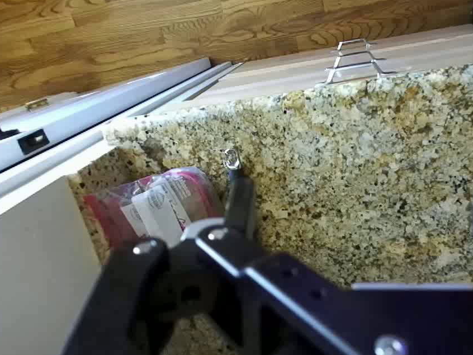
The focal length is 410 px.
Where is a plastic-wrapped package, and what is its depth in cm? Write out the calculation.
Position in the image: (147, 207)
Opposite edges: (102, 229), (215, 193)
Apparent span = √((215 − 102)² + (229 − 193)²) = 119 px
Real span ≈ 17.1 cm
Depth = focal length × real span ÷ apparent span = 410 × 17.1 ÷ 119 = 58.9 cm
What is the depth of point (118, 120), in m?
0.641
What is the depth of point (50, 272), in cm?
53.0
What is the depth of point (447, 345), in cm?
8.0
